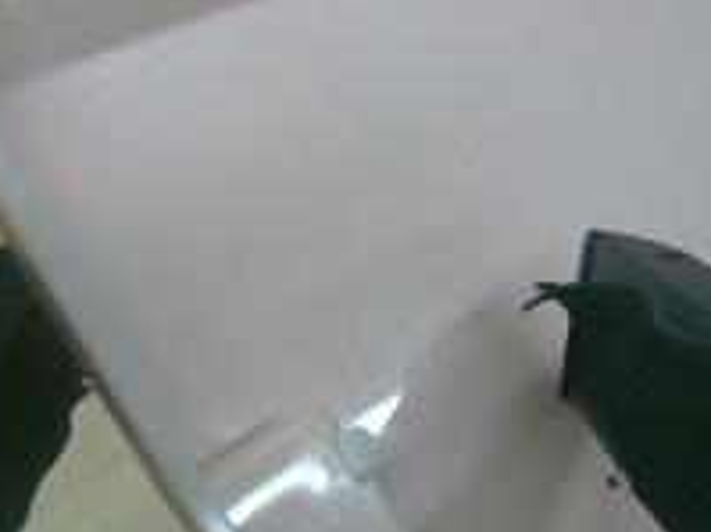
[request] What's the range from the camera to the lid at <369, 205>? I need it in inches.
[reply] It's about 5.3 inches away.
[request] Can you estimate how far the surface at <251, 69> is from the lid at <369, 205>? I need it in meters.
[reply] That's roughly 0.032 meters.
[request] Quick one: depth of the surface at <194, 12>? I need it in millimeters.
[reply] I'd estimate 137 millimeters.
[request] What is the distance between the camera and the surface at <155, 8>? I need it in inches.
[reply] I'd say 5.2 inches.
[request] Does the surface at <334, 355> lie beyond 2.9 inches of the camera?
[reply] Yep
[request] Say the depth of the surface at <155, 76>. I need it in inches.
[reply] I'd estimate 5.1 inches.
